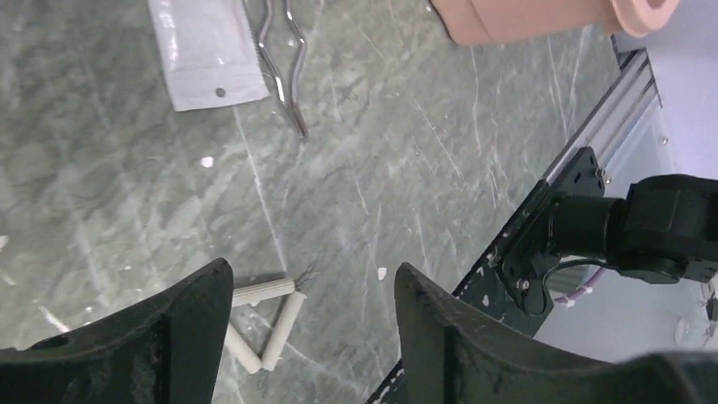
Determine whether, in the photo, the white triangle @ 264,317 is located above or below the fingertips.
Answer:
Below.
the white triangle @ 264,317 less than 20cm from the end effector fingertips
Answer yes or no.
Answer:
Yes.
